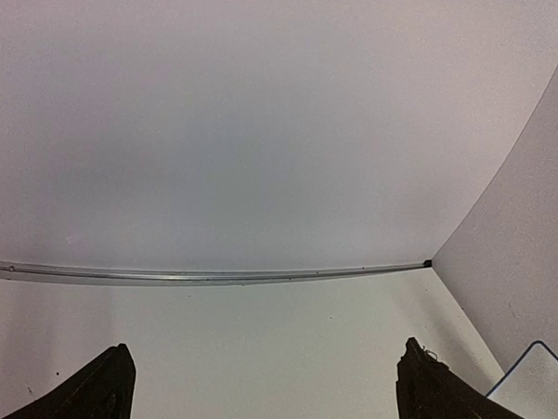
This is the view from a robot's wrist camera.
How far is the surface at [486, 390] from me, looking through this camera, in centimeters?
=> Approximately 57.0 cm.
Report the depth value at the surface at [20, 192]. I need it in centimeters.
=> Approximately 37.1 cm.
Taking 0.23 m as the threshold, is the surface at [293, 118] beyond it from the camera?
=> Yes.
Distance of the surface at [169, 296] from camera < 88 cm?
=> Yes.
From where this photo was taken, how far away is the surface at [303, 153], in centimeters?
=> Approximately 50.6 cm.
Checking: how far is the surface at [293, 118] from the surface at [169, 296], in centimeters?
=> Approximately 36.8 cm.
